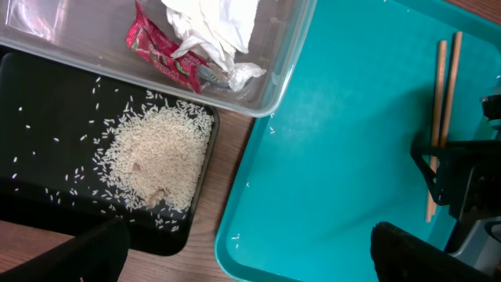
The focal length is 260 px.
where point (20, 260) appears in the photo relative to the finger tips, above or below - below
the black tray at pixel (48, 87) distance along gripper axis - 22.1 cm
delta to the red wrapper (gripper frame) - left 10.3 cm / up 5.0 cm / forward 19.9 cm
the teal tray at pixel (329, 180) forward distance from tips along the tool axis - 20.8 cm
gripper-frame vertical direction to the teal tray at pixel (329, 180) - down
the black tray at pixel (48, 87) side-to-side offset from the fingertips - left 23.9 cm
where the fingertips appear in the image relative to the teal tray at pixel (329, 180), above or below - below
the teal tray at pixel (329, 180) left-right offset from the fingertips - right 10.2 cm
